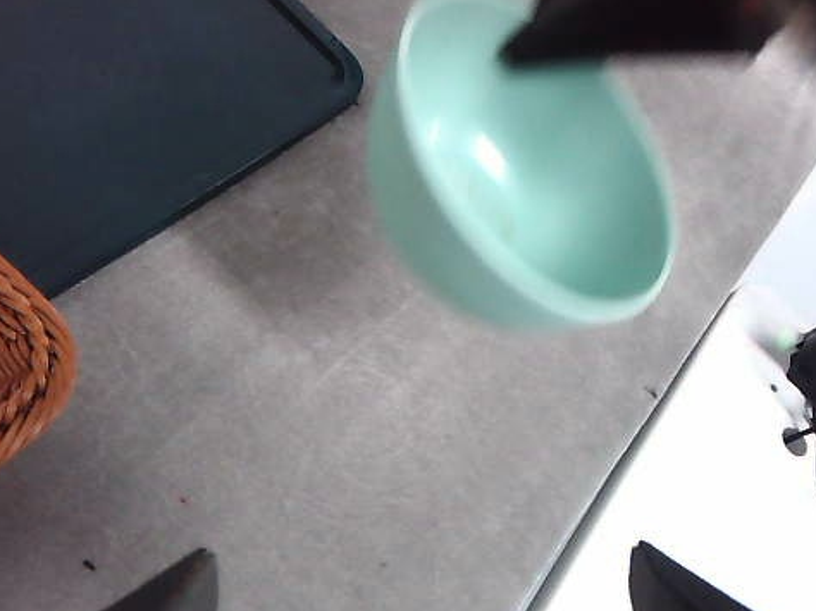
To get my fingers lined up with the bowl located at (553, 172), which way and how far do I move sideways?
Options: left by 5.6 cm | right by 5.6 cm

right by 5.6 cm

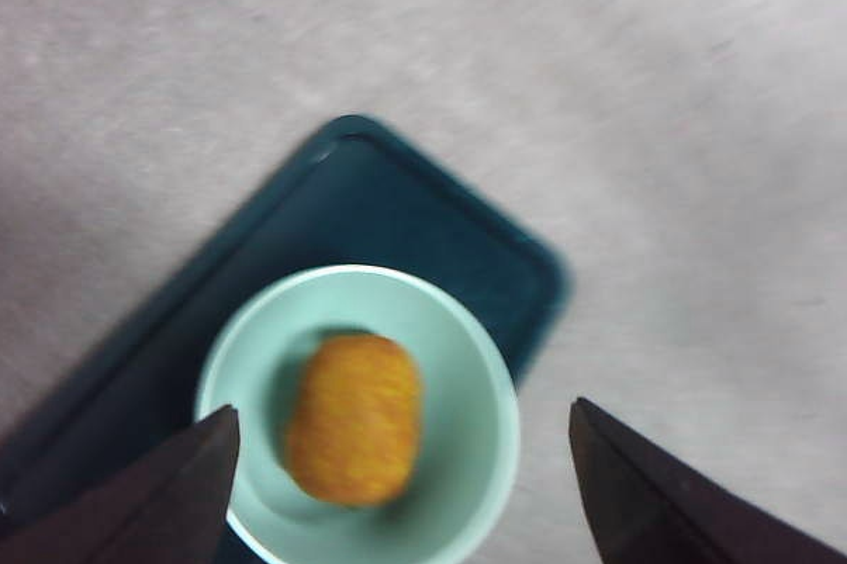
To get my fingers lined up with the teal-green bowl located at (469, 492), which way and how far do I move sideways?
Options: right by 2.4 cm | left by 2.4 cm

right by 2.4 cm

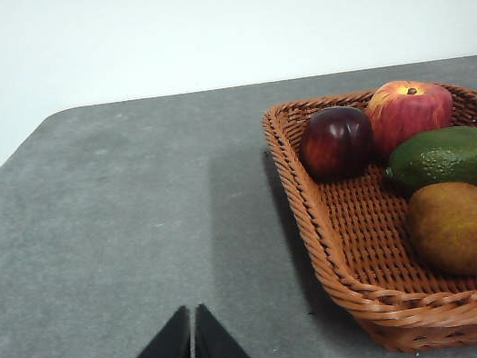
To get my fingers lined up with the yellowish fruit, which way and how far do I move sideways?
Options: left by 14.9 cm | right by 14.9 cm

right by 14.9 cm

